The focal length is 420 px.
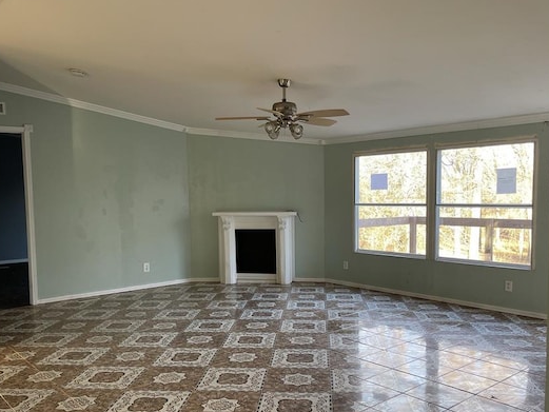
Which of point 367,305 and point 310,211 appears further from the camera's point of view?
point 310,211

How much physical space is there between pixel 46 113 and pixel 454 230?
216 inches

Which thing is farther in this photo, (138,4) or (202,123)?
(202,123)

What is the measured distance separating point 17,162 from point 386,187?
7.14 meters

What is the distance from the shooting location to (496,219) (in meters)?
5.22

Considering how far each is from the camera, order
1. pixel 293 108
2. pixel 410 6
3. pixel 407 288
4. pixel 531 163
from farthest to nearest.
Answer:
pixel 407 288 > pixel 531 163 > pixel 293 108 > pixel 410 6

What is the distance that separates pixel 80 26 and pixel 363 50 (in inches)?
79.0

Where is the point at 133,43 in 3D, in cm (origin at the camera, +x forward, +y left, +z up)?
(321, 107, 123)

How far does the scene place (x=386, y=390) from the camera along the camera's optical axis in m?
3.02

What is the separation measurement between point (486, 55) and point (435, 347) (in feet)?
8.33

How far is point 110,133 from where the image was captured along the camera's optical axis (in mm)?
5883

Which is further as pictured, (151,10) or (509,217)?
(509,217)

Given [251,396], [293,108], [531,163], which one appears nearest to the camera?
[251,396]

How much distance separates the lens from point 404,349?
3.83m

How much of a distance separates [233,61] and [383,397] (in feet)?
9.09

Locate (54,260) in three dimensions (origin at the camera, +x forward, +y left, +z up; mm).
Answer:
(5435, 2833, -705)

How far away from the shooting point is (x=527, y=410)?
8.96 ft

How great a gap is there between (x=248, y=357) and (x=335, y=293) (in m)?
2.65

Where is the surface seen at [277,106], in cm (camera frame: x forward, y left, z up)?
(370, -3, 86)

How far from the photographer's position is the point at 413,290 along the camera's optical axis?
19.4 feet

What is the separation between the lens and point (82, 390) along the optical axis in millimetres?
3035

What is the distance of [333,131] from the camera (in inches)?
239

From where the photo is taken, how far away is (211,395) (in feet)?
9.70
